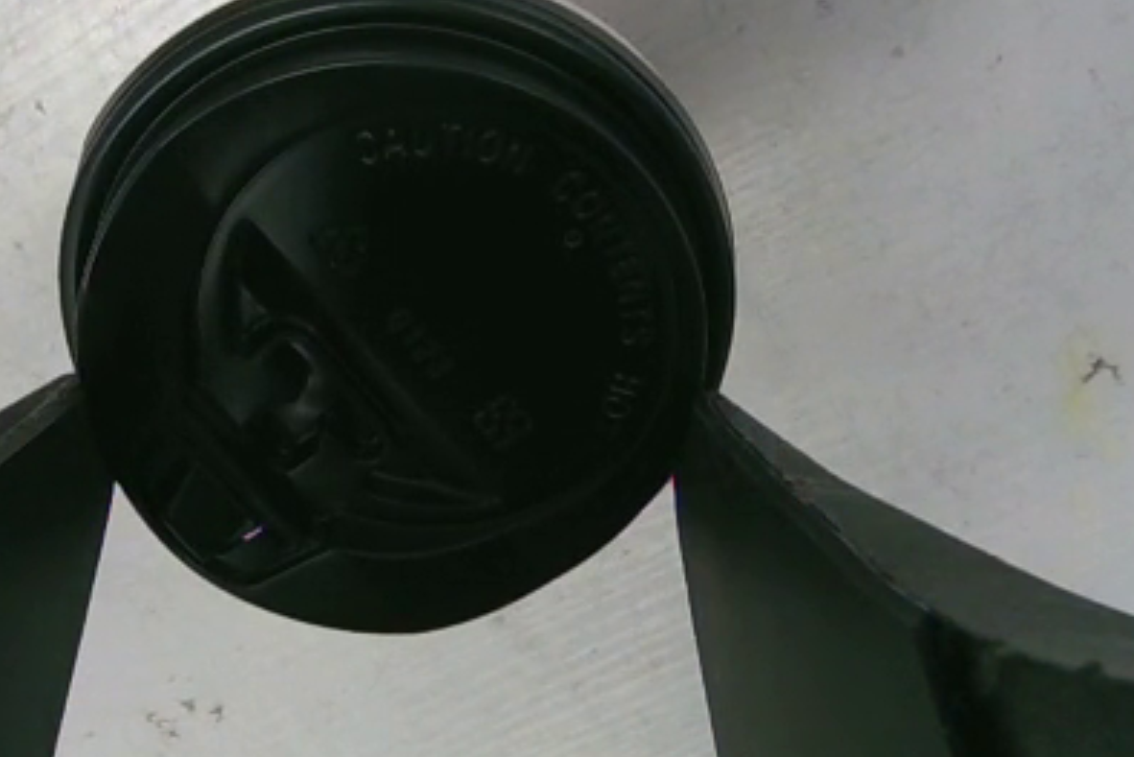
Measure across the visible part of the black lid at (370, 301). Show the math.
Actual span ≈ 8.0 cm
Opposite edges: (90, 395), (718, 186)
Span in pixels = sqrt((718 - 90)^2 + (395 - 186)^2) = 662 px
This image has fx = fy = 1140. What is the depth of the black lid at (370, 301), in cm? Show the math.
Distance = focal length * actual span / span in pixels = 1140 * 8.0 / 662 = 13.8 cm
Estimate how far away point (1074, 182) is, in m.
0.231
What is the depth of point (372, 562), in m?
0.148
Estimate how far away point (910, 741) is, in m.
0.074
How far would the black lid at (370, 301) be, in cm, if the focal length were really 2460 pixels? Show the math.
Distance = focal length * actual span / span in pixels = 2460 * 8.0 / 662 = 29.7 cm
